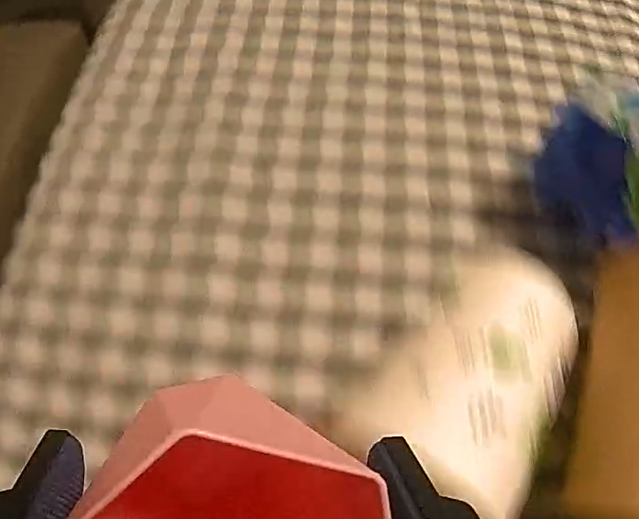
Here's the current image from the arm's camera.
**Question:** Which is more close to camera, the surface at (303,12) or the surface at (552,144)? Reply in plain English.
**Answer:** The surface at (552,144) is the nearer one.

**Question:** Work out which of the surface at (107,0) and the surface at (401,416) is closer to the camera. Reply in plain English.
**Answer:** The surface at (401,416) is closer to the camera.

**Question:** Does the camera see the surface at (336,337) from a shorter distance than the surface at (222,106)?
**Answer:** Yes

